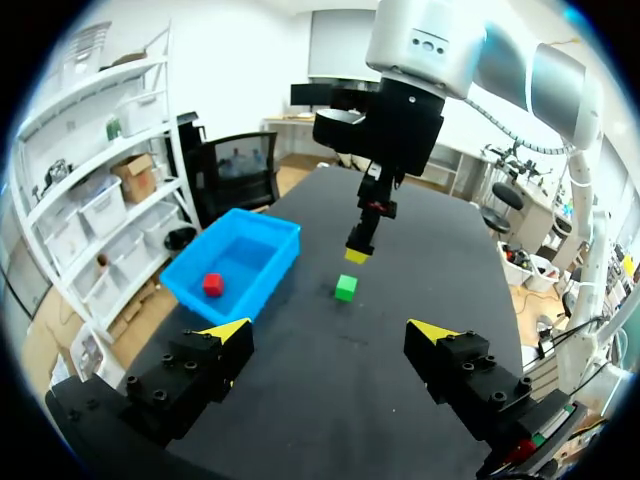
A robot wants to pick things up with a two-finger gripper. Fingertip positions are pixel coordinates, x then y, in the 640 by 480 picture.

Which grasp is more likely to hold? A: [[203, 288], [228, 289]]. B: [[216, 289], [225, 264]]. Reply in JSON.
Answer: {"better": "A", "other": "finger_hits_object"}

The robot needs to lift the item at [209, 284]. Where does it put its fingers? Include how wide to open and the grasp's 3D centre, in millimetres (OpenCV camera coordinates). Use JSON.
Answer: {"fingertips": [[202, 302], [229, 278]], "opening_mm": 69, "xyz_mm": [-202, 82, 334]}

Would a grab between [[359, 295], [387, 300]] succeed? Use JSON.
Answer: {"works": false, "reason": "misses"}

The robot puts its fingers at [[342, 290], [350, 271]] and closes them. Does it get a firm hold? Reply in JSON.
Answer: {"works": false, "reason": "finger_hits_object"}

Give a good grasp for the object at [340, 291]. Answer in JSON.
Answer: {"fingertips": [[331, 287], [359, 294]]}

